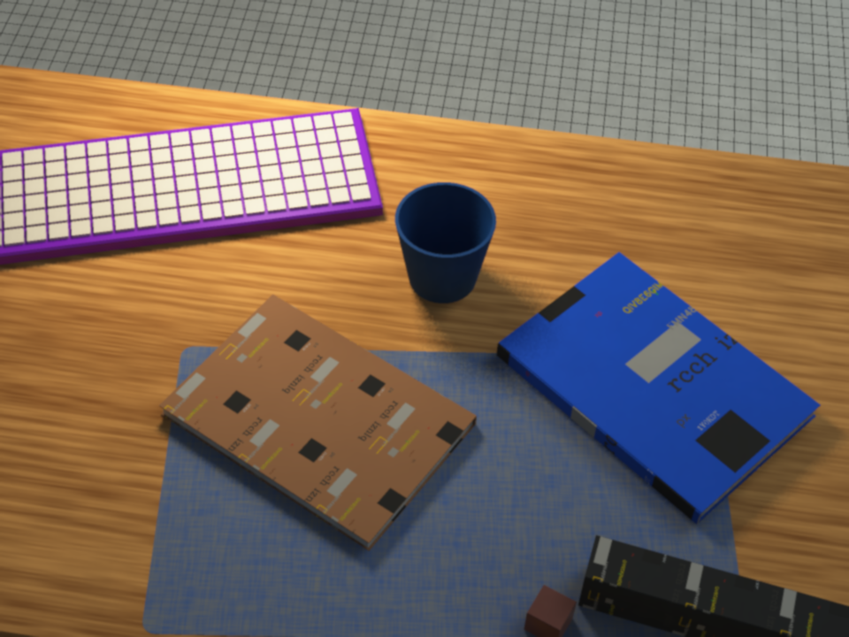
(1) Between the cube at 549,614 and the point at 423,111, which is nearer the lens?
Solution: Looking at the point at 423,111 and the cube at 549,614, what sits nearer the lens is the cube at 549,614.
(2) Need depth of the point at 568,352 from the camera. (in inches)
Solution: From the viewpoint of this photo, the point at 568,352 is 46.3 in away.
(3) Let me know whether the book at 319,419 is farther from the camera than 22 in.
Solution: Yes.
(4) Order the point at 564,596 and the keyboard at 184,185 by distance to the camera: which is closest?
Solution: Between the point at 564,596 and the keyboard at 184,185, the lens is nearest to the point at 564,596.
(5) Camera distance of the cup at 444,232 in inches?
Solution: Relative to the camera, the cup at 444,232 sits at a depth of 49.0 in.
